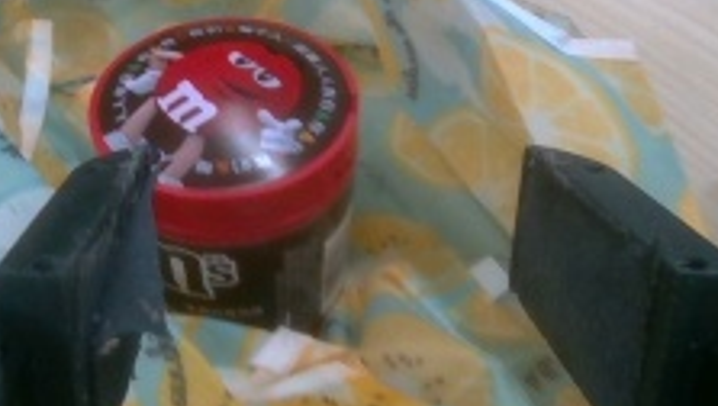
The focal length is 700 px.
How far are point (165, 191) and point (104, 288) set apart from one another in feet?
0.236

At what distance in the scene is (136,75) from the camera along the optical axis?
0.163 metres

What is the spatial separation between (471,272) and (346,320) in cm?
3.5

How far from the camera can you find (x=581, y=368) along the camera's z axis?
0.291ft

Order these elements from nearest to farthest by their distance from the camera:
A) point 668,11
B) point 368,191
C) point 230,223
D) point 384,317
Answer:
1. point 230,223
2. point 384,317
3. point 368,191
4. point 668,11

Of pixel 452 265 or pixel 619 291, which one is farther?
pixel 452 265

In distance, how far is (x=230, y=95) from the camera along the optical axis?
0.158 meters

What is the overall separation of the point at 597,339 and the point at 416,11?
11.2 cm

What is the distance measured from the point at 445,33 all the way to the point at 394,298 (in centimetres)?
6.7

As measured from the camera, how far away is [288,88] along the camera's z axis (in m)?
0.162

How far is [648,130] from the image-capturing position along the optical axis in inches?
6.56

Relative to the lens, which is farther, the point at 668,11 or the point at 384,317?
the point at 668,11

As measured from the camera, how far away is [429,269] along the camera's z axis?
0.626 ft

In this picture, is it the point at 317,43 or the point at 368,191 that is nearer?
the point at 317,43

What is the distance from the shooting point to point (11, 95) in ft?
0.645

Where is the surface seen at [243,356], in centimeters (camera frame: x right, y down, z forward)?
(-2.5, 3.3, 15.1)

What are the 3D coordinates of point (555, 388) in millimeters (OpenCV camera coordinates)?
(42, 40, 164)

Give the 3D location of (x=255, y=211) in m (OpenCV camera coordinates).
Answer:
(-0.022, 0.002, 0.149)

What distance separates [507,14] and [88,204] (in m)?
0.119

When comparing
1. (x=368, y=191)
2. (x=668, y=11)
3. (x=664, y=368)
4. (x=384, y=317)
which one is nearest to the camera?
(x=664, y=368)

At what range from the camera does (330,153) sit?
154 mm

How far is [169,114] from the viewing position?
0.505 ft

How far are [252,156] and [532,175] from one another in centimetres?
7.0
